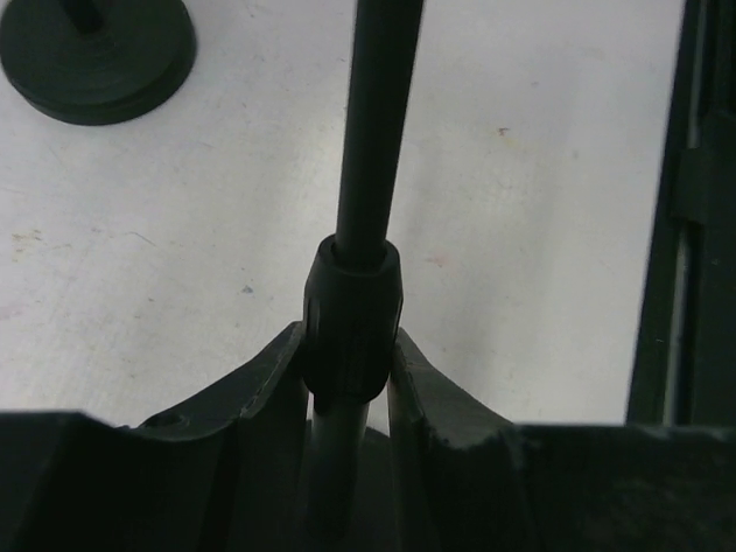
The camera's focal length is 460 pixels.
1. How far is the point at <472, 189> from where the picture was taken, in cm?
28.6 centimetres
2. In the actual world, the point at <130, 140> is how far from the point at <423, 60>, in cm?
19.6 centimetres
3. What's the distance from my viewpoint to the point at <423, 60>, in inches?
12.3 inches
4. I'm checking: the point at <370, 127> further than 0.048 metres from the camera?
Yes
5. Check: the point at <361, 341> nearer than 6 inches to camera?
Yes
